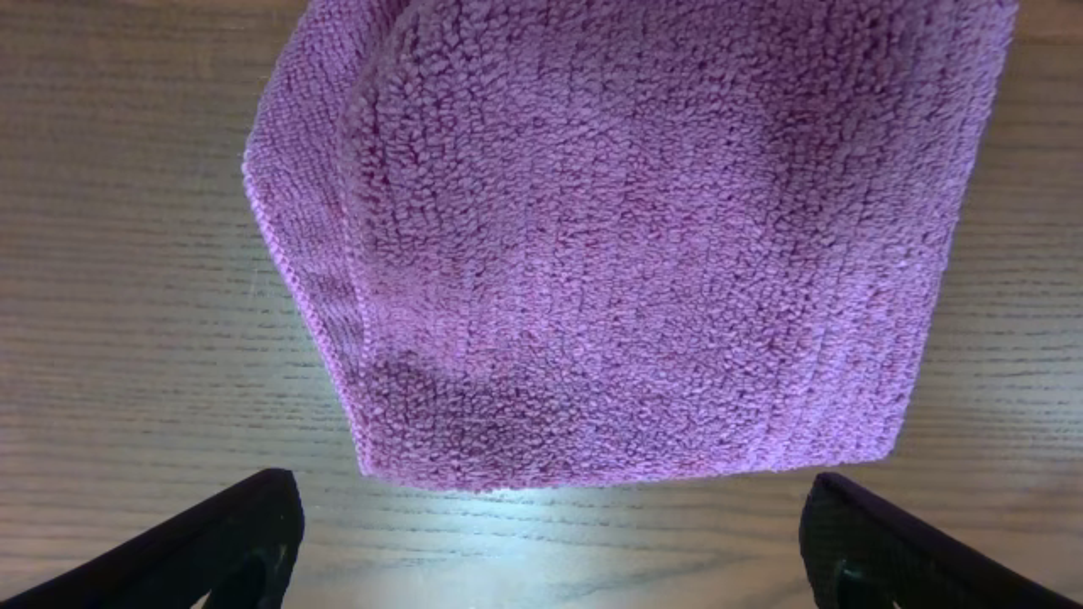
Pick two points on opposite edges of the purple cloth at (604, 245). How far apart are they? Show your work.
True size ≈ 16.0 cm
Opposite edges: (268, 245), (948, 245)
Size in the image = 948 − 268 = 680 px
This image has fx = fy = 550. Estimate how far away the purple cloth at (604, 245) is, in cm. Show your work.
Depth = focal length × true size ÷ size in the image = 550 × 16.0 ÷ 680 = 12.9 cm
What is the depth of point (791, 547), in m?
0.207
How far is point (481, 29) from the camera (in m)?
0.101
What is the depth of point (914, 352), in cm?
14.1
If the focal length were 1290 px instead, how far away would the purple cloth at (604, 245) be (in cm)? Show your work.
Depth = focal length × true size ÷ size in the image = 1290 × 16.0 ÷ 680 = 30.4 cm
